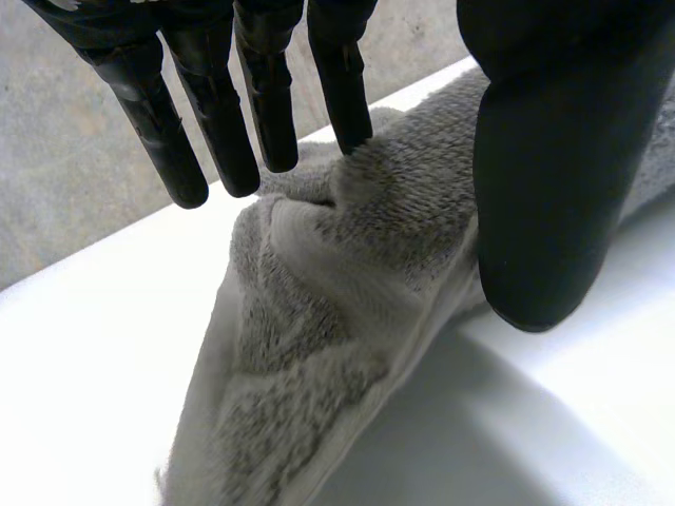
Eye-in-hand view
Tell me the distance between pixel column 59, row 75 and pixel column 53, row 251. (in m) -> 0.241 meters
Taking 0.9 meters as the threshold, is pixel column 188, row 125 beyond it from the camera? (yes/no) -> no
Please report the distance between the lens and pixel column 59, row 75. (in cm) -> 53.1 centimeters
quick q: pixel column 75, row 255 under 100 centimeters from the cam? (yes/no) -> yes
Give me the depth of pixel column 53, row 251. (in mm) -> 592 millimeters
